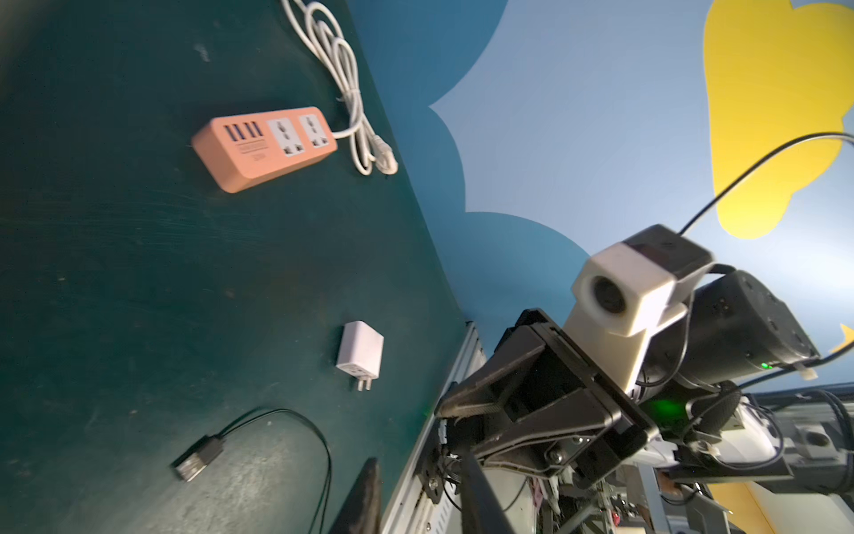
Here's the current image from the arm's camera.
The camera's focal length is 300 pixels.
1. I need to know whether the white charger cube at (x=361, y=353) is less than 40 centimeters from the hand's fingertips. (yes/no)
yes
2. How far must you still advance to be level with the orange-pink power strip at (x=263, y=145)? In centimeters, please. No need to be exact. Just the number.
24
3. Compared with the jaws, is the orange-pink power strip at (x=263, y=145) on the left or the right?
left
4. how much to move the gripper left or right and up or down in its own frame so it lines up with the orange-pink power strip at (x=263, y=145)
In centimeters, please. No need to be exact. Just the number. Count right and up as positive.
[-14, 7]
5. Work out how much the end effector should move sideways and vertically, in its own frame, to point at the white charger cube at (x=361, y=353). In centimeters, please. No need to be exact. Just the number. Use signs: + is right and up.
[-7, -12]
